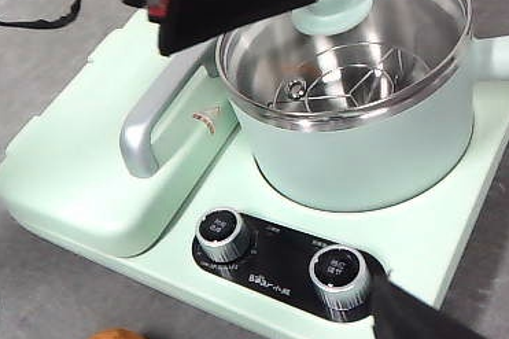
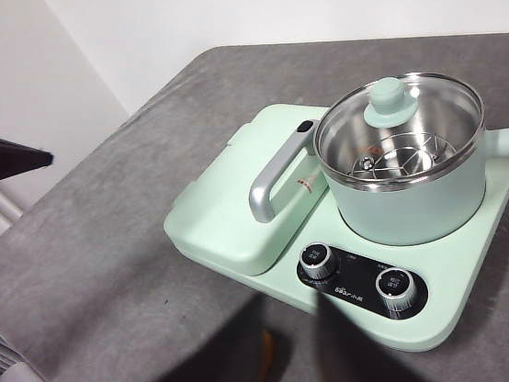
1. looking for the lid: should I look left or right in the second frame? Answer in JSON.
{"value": "right"}
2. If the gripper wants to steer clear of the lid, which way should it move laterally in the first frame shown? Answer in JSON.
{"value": "left"}
